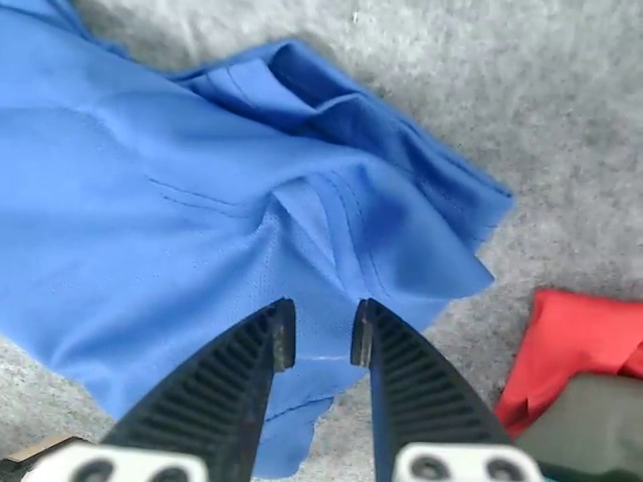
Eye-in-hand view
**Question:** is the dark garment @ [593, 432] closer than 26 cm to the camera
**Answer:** yes

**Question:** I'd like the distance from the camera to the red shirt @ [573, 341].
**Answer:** 16.5 cm

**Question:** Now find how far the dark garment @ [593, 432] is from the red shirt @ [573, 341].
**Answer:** 3.1 cm

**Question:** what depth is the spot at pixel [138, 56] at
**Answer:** 14.2 cm

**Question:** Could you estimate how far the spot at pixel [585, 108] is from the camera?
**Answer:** 14.0 cm

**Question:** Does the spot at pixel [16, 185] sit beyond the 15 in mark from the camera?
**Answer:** no

